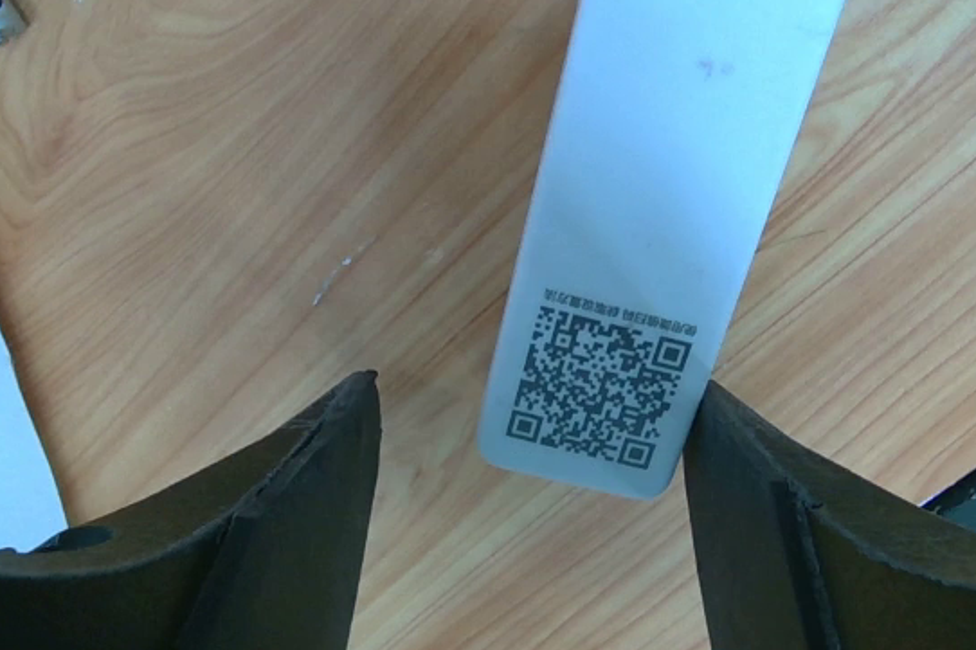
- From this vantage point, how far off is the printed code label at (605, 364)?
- 12.7 centimetres.
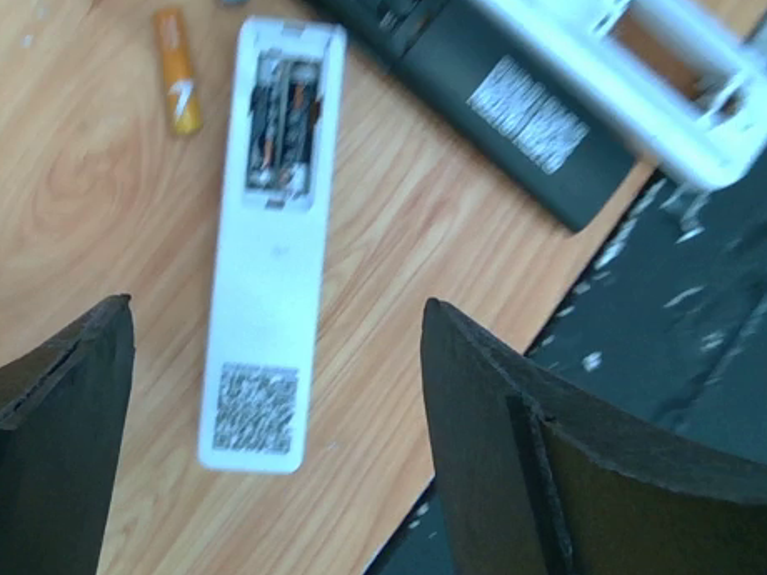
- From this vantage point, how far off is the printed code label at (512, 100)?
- 25.0 centimetres.
